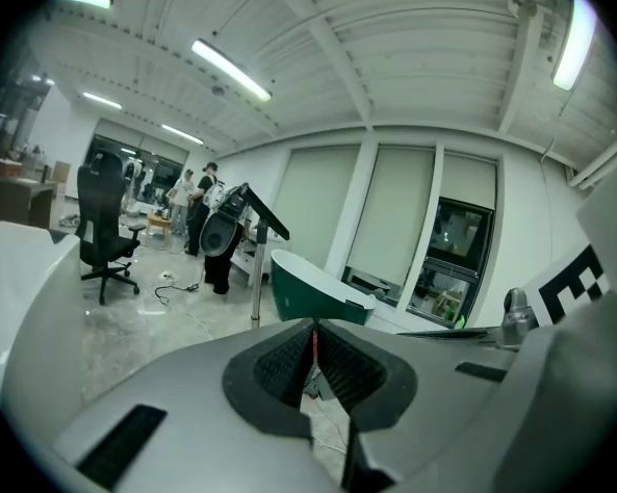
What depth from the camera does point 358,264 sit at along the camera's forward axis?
2016mm

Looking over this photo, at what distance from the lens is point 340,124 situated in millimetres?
2005

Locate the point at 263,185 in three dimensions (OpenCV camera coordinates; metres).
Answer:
(-0.933, -1.260, 3.078)

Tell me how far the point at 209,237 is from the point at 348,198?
1.730 m

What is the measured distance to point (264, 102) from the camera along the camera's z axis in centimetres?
204.8

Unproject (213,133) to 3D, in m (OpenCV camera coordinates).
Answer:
(-2.545, -2.981, 3.279)

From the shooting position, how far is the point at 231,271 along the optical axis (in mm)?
2419

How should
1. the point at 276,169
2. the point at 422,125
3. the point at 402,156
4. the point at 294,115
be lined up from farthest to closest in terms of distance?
1. the point at 276,169
2. the point at 294,115
3. the point at 402,156
4. the point at 422,125

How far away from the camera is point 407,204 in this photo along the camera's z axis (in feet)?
5.650

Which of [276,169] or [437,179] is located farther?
[276,169]

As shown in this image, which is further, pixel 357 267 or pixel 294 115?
pixel 294 115

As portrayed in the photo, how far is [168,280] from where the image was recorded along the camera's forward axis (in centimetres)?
145.4

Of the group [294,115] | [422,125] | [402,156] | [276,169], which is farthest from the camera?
[276,169]

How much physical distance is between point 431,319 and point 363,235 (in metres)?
1.335

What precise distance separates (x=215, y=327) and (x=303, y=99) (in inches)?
120.65

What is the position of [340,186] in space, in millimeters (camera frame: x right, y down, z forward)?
(489, -913, 2273)

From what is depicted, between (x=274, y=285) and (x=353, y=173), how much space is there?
1.779 m

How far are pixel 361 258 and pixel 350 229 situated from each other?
0.414m

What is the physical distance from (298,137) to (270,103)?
0.849 m

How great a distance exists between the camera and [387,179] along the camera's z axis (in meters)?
1.878

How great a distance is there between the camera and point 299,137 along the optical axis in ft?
8.873

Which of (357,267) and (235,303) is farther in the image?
(357,267)

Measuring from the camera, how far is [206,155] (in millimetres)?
4206
